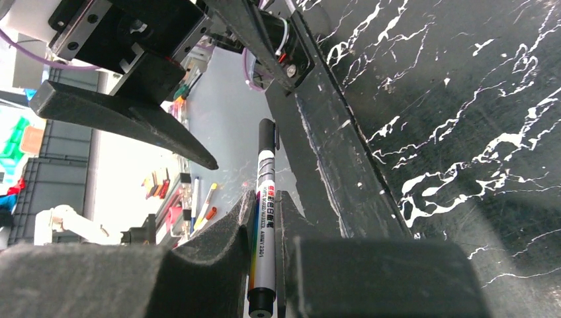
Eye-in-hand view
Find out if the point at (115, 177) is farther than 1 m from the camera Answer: Yes
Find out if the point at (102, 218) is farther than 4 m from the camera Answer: No
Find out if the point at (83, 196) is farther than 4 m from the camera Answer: No
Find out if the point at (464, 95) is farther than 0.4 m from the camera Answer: No
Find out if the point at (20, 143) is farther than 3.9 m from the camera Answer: No
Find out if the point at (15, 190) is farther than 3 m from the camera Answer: No
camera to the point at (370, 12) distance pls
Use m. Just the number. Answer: 0.33
